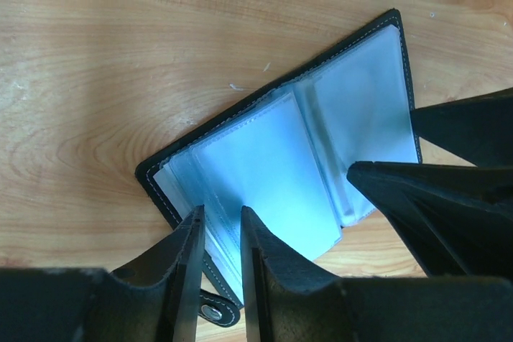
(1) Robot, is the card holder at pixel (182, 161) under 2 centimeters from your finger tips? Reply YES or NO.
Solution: NO
